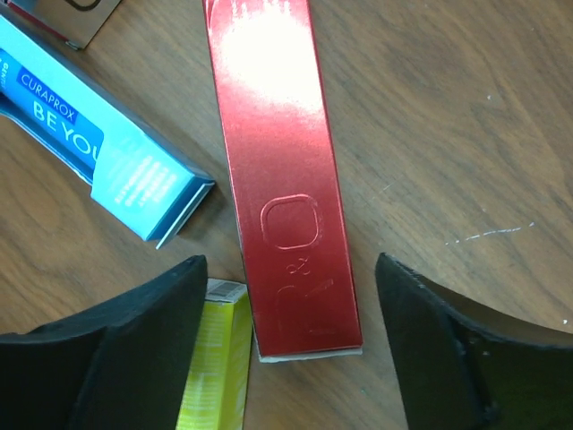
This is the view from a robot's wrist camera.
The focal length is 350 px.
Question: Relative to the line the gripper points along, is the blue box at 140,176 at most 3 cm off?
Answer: nope

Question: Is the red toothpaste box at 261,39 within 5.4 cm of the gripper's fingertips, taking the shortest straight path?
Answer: nope

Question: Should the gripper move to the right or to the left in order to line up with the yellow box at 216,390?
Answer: left

